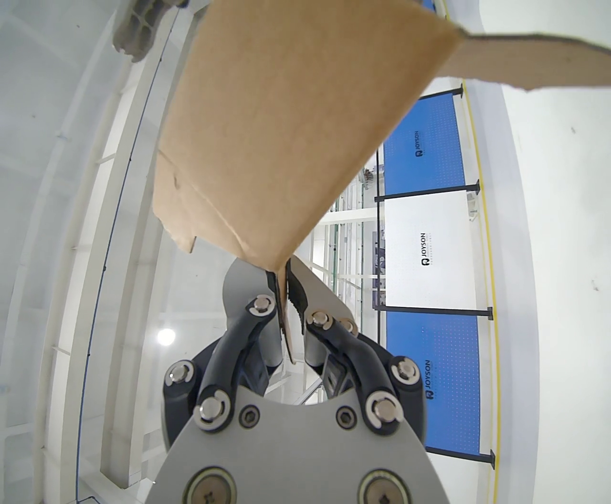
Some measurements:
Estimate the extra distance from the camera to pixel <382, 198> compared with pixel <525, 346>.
4.6 feet
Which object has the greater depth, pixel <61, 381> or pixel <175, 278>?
pixel <175, 278>
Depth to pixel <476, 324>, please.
7.1 feet
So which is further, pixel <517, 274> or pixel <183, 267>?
pixel <183, 267>
